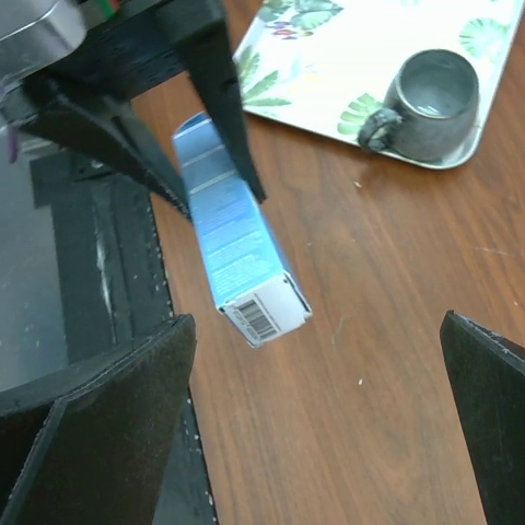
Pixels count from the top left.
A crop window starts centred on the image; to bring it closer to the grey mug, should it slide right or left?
right
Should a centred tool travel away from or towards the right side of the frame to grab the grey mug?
towards
